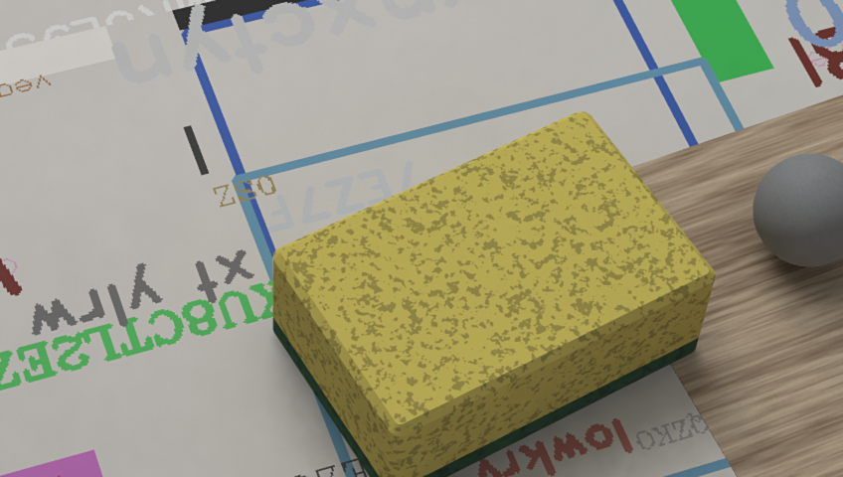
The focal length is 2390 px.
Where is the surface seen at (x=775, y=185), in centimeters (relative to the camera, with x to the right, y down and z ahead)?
(9.7, -1.4, 65.0)

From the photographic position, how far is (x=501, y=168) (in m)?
0.64

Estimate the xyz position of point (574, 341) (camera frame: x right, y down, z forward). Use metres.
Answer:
(0.039, 0.026, 0.605)

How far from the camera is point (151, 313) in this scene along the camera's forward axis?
64.7 centimetres

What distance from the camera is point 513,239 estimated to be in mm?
622

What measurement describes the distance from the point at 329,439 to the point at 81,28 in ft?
0.52

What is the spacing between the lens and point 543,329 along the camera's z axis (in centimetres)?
60.6

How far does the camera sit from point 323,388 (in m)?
0.62

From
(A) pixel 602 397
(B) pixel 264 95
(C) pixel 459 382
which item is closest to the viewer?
(C) pixel 459 382

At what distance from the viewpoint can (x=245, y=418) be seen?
0.63m

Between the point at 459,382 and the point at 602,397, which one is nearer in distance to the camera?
the point at 459,382

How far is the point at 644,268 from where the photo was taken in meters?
0.62

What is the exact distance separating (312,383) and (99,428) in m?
0.06

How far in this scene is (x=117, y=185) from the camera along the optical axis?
671 millimetres

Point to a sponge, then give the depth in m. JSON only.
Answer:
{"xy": [489, 301], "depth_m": 0.610}

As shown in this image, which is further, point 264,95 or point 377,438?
point 264,95

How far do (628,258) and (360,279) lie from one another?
7.0 centimetres
